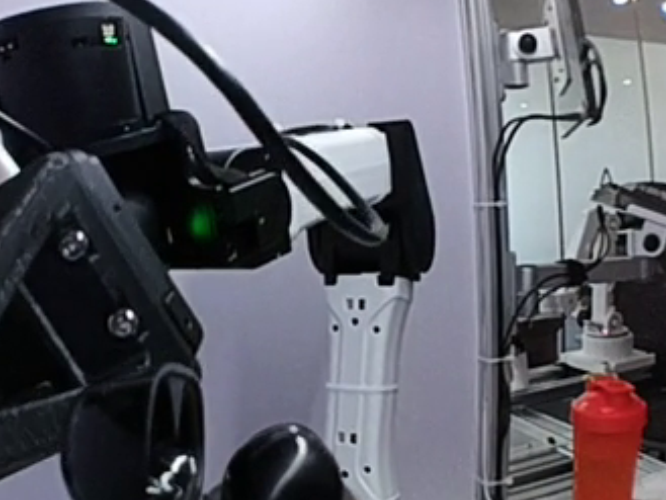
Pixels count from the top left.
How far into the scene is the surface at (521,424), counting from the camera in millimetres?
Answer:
1116
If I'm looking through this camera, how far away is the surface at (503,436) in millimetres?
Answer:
805
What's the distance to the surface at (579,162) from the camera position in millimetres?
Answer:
3759
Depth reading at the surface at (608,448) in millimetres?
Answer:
730
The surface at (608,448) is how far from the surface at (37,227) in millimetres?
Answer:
744
